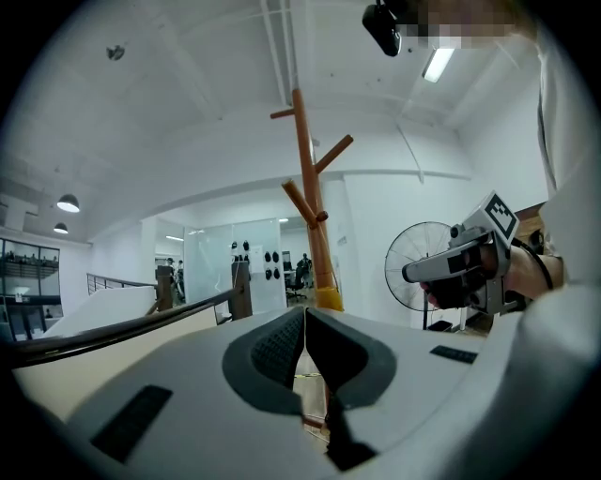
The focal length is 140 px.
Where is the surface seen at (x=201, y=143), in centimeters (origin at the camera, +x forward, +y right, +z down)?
(169.3, -156.7, -148.6)

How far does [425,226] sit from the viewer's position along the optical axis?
99.3 centimetres

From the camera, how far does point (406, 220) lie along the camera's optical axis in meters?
1.380

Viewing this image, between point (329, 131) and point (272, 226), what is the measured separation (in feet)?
7.941

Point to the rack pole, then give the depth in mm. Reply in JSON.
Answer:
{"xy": [308, 177], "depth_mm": 257}

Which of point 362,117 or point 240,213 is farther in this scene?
point 240,213

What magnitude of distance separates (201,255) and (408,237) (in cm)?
450.4

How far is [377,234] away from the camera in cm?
138.4

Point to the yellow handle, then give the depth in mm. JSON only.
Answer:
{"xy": [327, 298], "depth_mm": 217}

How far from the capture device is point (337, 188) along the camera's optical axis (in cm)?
191.2

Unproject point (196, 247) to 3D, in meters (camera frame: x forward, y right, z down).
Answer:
(3.509, -3.000, 0.237)

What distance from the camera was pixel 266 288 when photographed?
10.686 ft

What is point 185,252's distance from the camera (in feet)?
10.209

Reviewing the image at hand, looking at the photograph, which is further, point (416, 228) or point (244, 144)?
point (244, 144)

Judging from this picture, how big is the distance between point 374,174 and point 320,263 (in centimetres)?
167.2

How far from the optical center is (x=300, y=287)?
4.144 metres

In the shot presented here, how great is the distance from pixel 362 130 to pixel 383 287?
6.391ft

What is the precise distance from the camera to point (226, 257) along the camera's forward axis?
3.429 metres

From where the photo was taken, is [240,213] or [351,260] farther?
[240,213]
